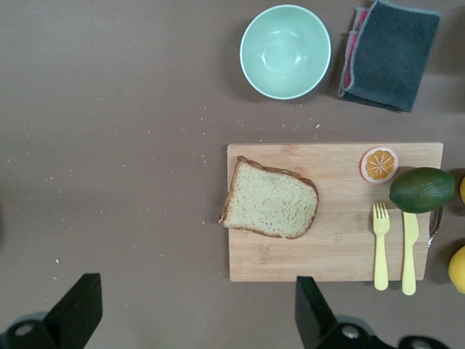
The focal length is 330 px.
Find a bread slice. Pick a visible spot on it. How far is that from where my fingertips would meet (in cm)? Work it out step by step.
Where the fingertips would meet: pixel (201, 283), depth ≈ 16.4 cm
Bread slice: pixel (270, 202), depth ≈ 51.2 cm
Ahead = object depth - fingertip depth = 51.2 - 16.4 = 34.8 cm
Right of the fingertips ≈ 8.5 cm
Down from the fingertips ≈ 0.0 cm
Total distance = √(ahead² + right² + down²) = √(34.8² + 8.5² + 0.0²) = 35.8 cm
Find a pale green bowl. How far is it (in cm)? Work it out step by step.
Location: (286, 43)
Opposite edges: (285, 4), (285, 99)
Size in pixels = 99 - 4 = 95 px
Real size ≈ 12.2 cm
Distance from the camera = focal length · real size / size in pixels = 330 · 12.2 / 95 = 42.4 cm
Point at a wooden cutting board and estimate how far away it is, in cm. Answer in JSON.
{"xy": [335, 251], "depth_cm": 54.7}
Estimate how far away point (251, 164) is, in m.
0.50
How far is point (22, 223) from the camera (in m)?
0.57
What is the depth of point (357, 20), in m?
0.46
